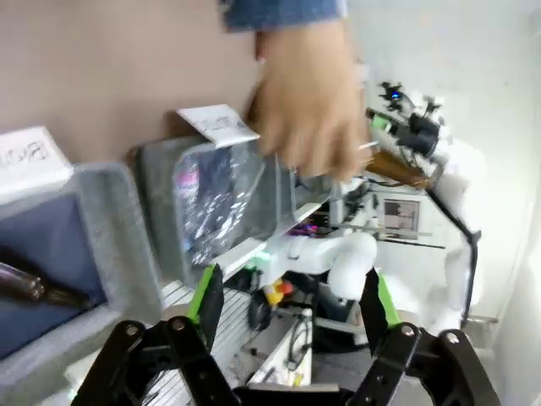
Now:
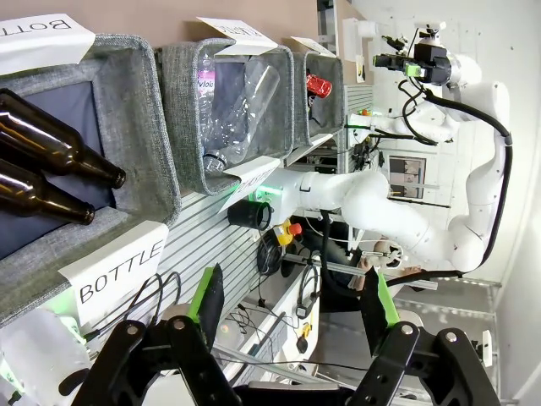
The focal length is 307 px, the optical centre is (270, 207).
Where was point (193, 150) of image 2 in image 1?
[177, 257]
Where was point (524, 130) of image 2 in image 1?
[519, 166]
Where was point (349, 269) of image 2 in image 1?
[340, 325]
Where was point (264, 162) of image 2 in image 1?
[250, 248]
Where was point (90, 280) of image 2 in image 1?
hidden
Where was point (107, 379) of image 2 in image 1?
on the gripper
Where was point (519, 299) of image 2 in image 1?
[515, 333]
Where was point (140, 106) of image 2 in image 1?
[124, 224]
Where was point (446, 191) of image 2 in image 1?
[442, 230]
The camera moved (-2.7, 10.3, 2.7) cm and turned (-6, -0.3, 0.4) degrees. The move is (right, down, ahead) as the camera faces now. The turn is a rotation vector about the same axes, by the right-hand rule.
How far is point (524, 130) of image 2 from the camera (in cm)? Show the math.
In image 1: (519, 166)
Lens distortion: too large to triangulate
Depth ≈ 236.0 cm
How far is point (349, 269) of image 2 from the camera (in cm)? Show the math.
In image 1: (340, 325)
Lens distortion: too large to triangulate
Depth ≈ 112.6 cm
